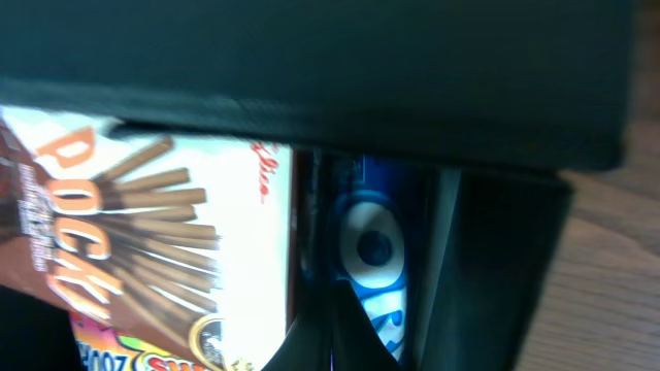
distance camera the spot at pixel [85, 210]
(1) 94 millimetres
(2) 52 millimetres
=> (1) 94 millimetres
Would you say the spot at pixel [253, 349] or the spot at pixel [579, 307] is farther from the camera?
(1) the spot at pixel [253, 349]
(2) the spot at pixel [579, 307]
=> (2) the spot at pixel [579, 307]
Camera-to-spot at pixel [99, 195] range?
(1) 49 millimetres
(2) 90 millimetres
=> (2) 90 millimetres
